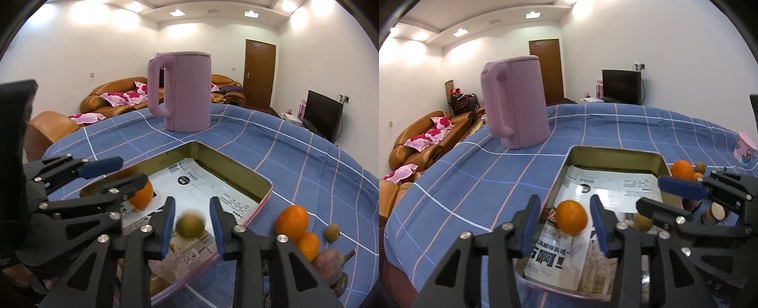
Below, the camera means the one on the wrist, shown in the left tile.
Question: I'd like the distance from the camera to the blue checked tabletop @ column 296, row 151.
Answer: 27.2 cm.

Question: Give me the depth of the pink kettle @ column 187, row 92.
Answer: 32.6 cm.

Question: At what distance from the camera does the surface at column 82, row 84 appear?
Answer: 172.3 cm.

